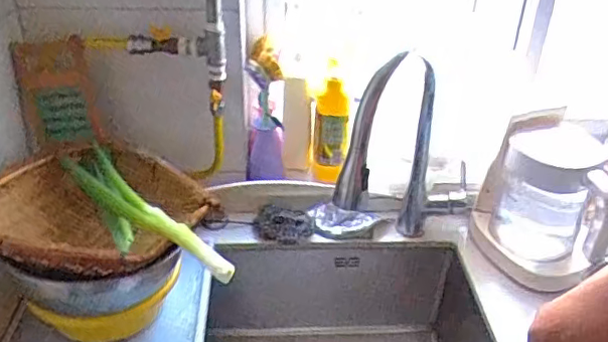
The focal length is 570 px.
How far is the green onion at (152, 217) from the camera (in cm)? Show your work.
Opposite edges: (91, 161), (227, 284)
Actual size ≈ 24.1 cm
Apparent size = √((227 - 91)² + (284 - 161)²) = 183 px
Distance = focal length · actual size / apparent size = 570 · 24.1 / 183 = 75.1 cm
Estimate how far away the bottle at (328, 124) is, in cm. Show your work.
Opposite edges: (334, 77), (328, 183)
Actual size ≈ 19.0 cm
Apparent size = √((334 - 328)² + (183 - 77)²) = 106 px
Distance = focal length · actual size / apparent size = 570 · 19.0 / 106 = 102.2 cm
